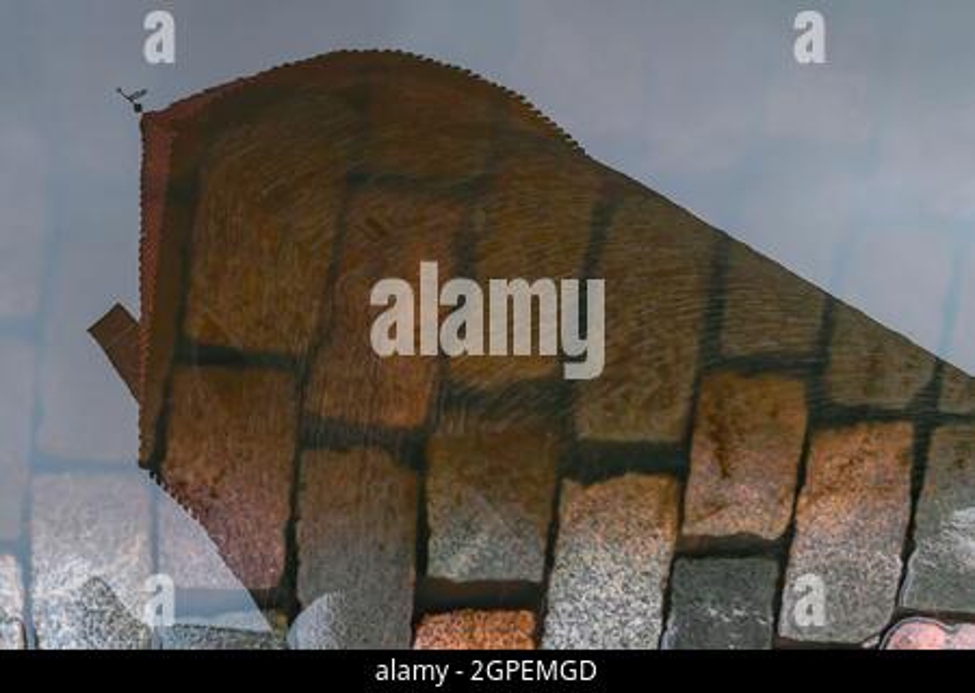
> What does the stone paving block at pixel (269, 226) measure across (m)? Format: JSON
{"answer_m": 0.11}
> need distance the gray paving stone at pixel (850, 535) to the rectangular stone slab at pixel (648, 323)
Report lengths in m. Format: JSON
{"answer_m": 0.22}
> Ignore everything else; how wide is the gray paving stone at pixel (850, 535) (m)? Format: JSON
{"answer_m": 0.08}
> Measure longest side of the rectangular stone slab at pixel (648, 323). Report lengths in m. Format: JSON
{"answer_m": 0.18}
